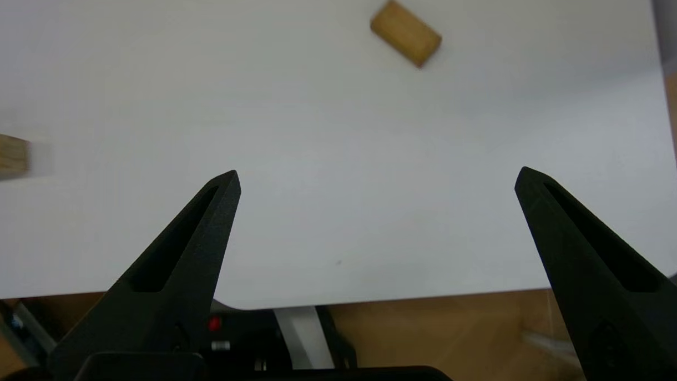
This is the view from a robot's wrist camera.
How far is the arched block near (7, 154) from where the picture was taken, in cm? 30.0
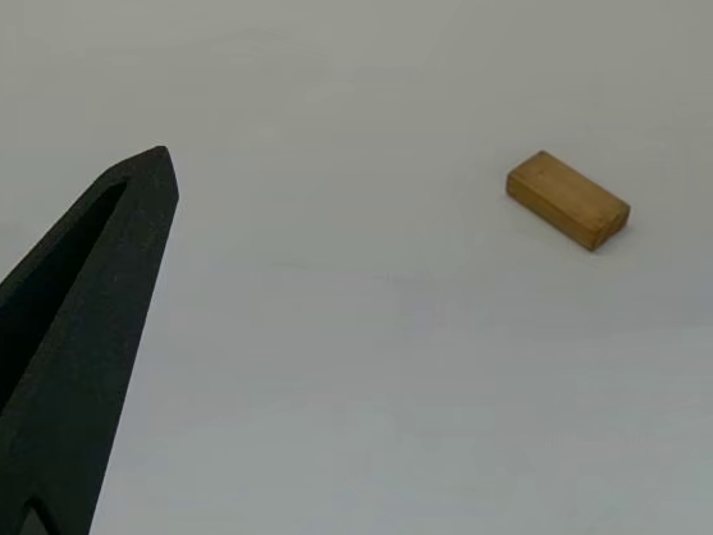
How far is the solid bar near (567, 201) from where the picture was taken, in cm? 38.7
